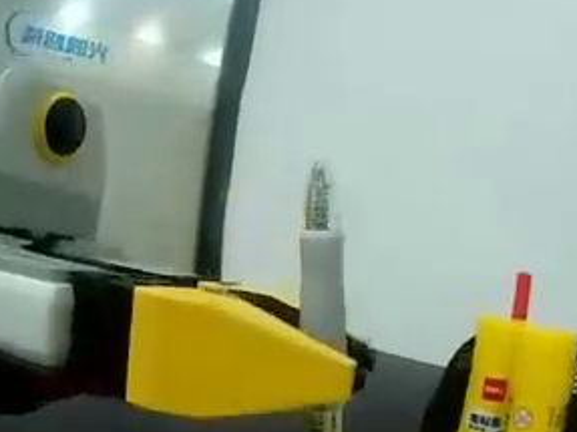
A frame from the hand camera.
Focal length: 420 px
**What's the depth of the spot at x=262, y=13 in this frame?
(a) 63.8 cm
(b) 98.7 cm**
b

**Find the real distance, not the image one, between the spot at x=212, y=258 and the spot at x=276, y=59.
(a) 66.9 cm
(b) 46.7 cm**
b

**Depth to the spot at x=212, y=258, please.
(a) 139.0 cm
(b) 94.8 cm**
b

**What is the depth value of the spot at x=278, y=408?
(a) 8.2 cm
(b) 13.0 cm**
a

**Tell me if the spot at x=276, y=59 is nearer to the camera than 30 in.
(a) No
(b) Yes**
a

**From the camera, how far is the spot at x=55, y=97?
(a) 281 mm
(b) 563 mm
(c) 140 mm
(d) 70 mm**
c

